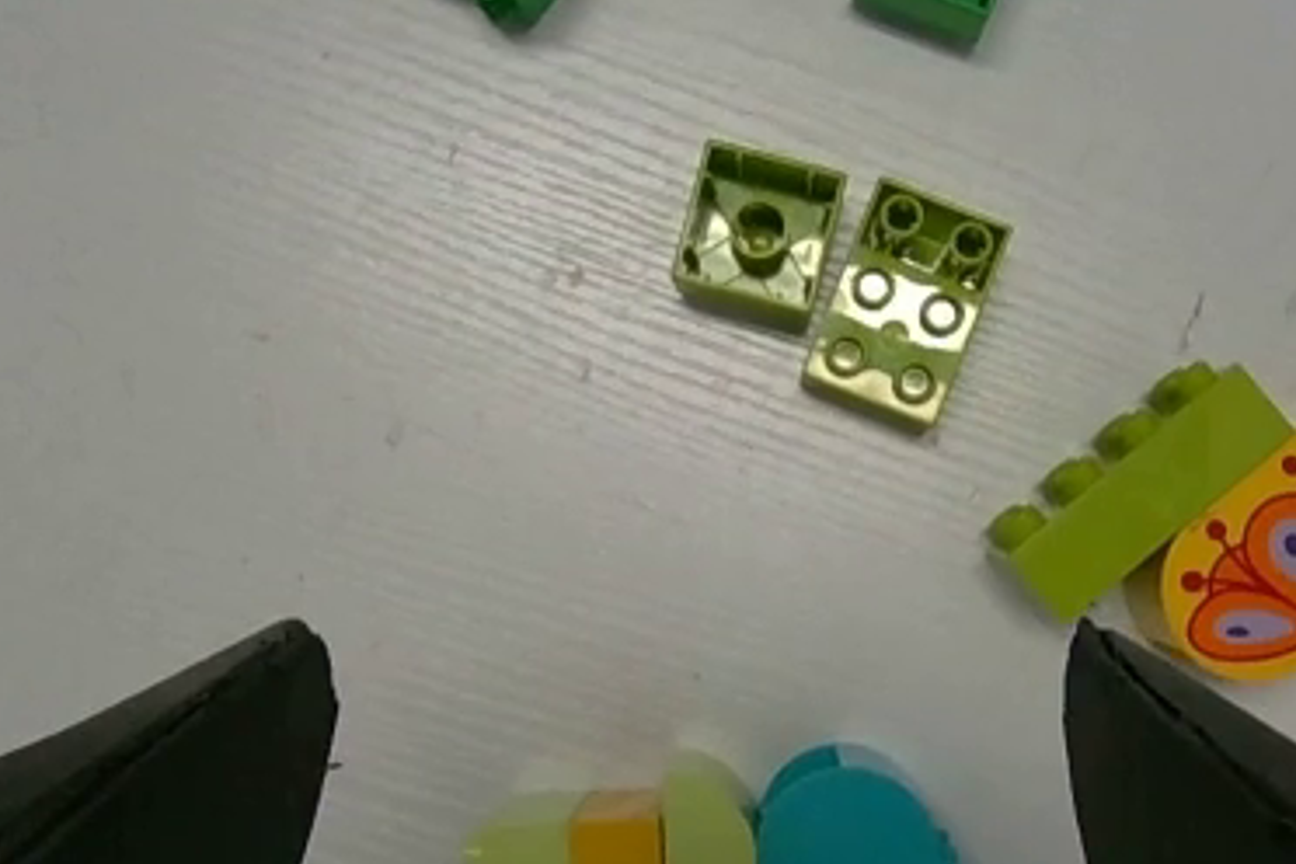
[request] Taking x to grow rightward, would the offset dx = x_object - x_centre for the lime green lego @ (1207, 430) be positive or negative?
[reply] positive
[request] Assuming x increases rightward, does the lime green lego @ (1207, 430) have a larger x-coordinate than the image's centre pixel?
[reply] yes
